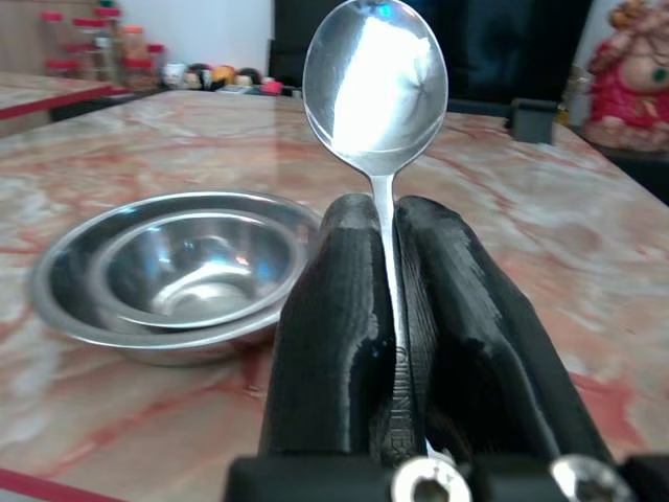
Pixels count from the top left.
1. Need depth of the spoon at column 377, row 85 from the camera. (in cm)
11.8 cm
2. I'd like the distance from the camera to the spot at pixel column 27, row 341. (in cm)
22.9 cm
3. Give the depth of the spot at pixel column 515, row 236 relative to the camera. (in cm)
36.7 cm
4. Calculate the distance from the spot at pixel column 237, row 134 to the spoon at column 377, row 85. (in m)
0.523 m
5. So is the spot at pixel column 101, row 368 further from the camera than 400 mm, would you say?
nope
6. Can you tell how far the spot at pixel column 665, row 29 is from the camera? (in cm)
116.0 cm
